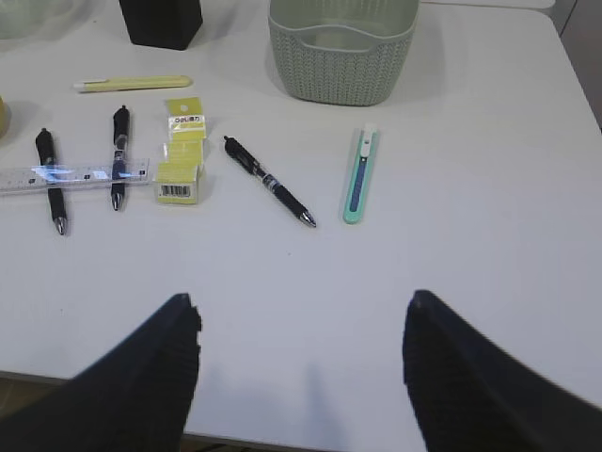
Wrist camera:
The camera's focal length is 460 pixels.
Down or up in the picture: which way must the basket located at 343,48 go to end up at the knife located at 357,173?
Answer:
down
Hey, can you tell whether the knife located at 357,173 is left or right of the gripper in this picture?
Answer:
right
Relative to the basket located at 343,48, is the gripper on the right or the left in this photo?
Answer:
left
